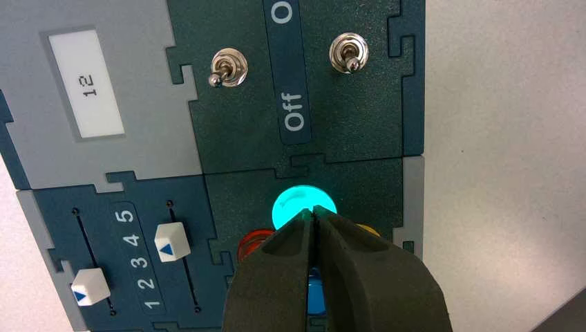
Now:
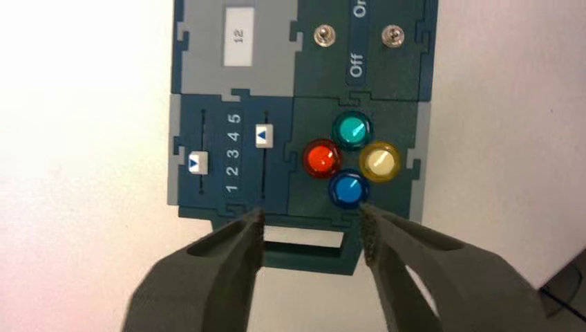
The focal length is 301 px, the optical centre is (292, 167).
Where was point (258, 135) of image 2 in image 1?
[161, 250]
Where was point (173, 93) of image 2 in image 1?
[20, 189]
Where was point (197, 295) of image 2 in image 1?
on the gripper
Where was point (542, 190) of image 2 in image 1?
[574, 198]
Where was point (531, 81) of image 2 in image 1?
[567, 49]
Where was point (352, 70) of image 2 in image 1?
[288, 121]
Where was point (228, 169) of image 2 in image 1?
[139, 282]
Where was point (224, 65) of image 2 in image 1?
[80, 137]
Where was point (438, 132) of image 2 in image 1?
[433, 142]
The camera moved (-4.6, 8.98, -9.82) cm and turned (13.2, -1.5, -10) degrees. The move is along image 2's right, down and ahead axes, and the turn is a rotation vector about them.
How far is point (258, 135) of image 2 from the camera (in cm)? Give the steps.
In image 1: (161, 250)
Lens distortion: small
Corrected for the turn = (161, 250) rotated by (-13.2, 1.5, 10) degrees = (140, 303)
Shift in y = 303 - 135 = 168 px
Pixels from centre = 303 - 167 = 136 px
Depth = (focal length × move down - pixels from centre × move ahead) / shift = (301 × 8.98 - 136 × (-9.82)) / 168 = (2702.98 - (-1335.52)) / 168 = 4038.5 / 168 = 24.0 cm
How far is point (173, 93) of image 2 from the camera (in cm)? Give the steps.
In image 1: (20, 189)
Lens distortion: small
Corrected for the turn = (20, 189) rotated by (-13.2, 1.5, 10) degrees = (22, 211)
Shift in x = 22 - 173 = -151 px
Pixels from centre = 22 - 292 = -270 px
Depth = (focal length × move right - pixels from centre × move ahead) / shift = (301 × (-4.6) - (-270) × (-9.82)) / (-151) = (-1384.6 - 2651.4) / (-151) = -4036 / (-151) = 26.7 cm
